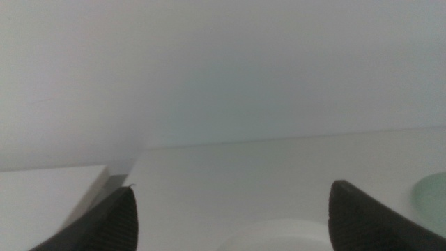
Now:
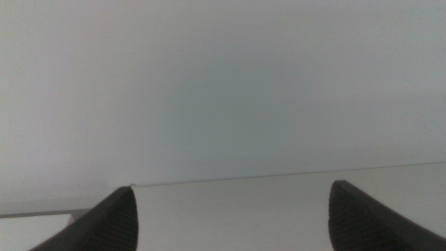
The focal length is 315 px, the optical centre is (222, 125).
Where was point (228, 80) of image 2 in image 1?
[256, 25]
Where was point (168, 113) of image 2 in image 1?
[200, 60]
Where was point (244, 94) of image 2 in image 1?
[272, 40]
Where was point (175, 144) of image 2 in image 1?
[206, 95]
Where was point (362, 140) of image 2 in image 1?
[397, 92]
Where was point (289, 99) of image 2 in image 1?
[317, 45]
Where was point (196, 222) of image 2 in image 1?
[225, 166]
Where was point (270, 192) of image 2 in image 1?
[301, 146]
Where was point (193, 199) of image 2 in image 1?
[222, 152]
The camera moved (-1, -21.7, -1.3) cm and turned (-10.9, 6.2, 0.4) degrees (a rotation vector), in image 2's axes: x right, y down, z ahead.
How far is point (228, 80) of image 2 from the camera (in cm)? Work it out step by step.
Same point in image 1: (256, 25)
Lens distortion: small
Without the rotation = (256, 25) rotated by (10.9, -6.2, -0.4) degrees = (222, -45)
Disparity in y = -45 - 80 = -125 px
Pixels from centre = -45 - 125 = -170 px
Depth = (focal length * move down - pixels from centre * move ahead) / disparity = (315 * (-21.7) - (-170) * (-1.3)) / (-125) = (-6835.5 - 221) / (-125) = -7056.5 / (-125) = 56.5 cm
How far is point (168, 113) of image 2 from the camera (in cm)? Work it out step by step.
Same point in image 1: (200, 60)
Lens distortion: small
Without the rotation = (200, 60) rotated by (10.9, -6.2, -0.4) degrees = (162, -7)
Disparity in y = -7 - 113 = -120 px
Pixels from centre = -7 - 125 = -132 px
Depth = (focal length * move down - pixels from centre * move ahead) / disparity = (315 * (-21.7) - (-132) * (-1.3)) / (-120) = (-6835.5 - 171.6) / (-120) = -7007.1 / (-120) = 58.4 cm
